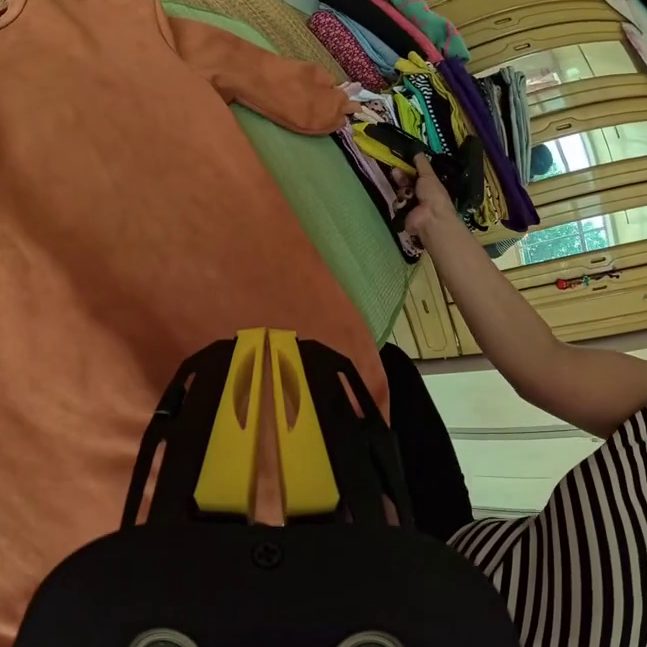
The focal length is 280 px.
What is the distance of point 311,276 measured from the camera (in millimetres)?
433

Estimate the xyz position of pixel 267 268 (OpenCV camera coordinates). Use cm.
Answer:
(-7.3, -7.4, 36.6)

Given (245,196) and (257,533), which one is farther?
(245,196)

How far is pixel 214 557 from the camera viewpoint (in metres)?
0.042

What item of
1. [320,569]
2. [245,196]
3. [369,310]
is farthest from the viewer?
[369,310]

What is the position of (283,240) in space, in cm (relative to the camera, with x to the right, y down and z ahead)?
(-5.5, -12.2, 39.9)

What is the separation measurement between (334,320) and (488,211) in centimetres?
60.0

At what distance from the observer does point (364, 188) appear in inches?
30.54

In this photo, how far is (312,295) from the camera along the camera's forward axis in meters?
0.424

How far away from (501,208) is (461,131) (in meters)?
0.231

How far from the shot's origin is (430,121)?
25.89 inches

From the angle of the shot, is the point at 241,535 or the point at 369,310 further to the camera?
the point at 369,310

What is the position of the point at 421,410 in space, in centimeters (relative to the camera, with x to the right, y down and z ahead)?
(22.4, 18.7, 59.8)

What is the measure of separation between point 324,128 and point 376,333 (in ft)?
1.555

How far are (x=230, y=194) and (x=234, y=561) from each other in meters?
0.381

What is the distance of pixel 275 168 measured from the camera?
17.82 inches

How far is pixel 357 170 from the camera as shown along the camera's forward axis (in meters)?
0.754

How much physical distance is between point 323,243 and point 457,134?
54.9 cm

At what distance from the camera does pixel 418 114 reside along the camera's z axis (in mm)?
660

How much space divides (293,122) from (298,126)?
17mm

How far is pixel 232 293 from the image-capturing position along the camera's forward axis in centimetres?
31.3

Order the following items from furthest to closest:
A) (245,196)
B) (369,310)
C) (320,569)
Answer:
(369,310) → (245,196) → (320,569)
